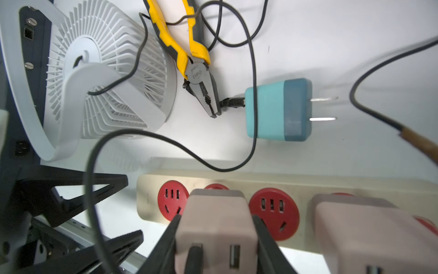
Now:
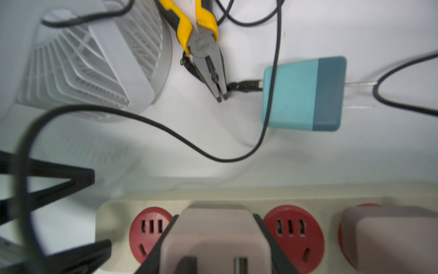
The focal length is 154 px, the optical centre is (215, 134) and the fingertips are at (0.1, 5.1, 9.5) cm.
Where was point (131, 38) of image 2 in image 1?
[142, 81]
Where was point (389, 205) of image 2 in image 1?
[359, 196]
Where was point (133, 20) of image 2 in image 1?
[141, 69]
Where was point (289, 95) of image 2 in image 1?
[264, 112]
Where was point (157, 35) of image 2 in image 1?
[162, 70]
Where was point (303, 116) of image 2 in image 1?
[276, 129]
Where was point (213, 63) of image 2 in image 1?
[206, 87]
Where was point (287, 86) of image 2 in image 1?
[262, 105]
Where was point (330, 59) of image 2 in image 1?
[293, 81]
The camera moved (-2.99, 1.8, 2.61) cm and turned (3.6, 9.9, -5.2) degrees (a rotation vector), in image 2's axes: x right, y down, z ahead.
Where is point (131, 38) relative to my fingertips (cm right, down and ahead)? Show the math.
Same point in image 1: (142, 81)
Lens distortion: small
Corrected for the turn = (142, 81) rotated by (-3.6, -9.9, 5.2) degrees = (114, 79)
Disparity in y = 79 - 38 = 41 px
Pixels from centre = 79 - 134 = -55 px
Depth = (focal length × move down - pixels from centre × move ahead) / disparity = (154 × 1.8 - (-55) × 2.61) / 41 = (277.2 - (-143.55)) / 41 = 420.75 / 41 = 10.3 cm
Right of the camera ≈ -5.7 cm
Down from the camera ≈ -6.1 cm
Offset = (right, down, depth) - fingertips = (-5.7, -6.1, 10.3) - (0.1, 5.1, 9.5) = (-5.8, -11.2, 0.8) cm
Between the fingers? no
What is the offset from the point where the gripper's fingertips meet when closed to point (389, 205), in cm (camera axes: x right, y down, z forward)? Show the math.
Same point in image 1: (359, 196)
Lens distortion: small
Corrected for the turn = (359, 196) rotated by (-3.6, -9.9, 5.2) degrees = (313, 209)
Disparity in x = 313 - 389 = -76 px
Pixels from centre = 313 - 215 = 98 px
Depth = (focal length × move right - pixels from centre × move ahead) / disparity = (154 × (-2.99) - 98 × 2.61) / (-76) = (-460.46 - 255.78) / (-76) = -716.24 / (-76) = 9.4 cm
Right of the camera ≈ 10.7 cm
Down from the camera ≈ 4.1 cm
Offset = (right, down, depth) - fingertips = (10.7, 4.1, 9.4) - (0.1, 5.1, 9.5) = (10.6, -1.0, -0.1) cm
Between the fingers? no
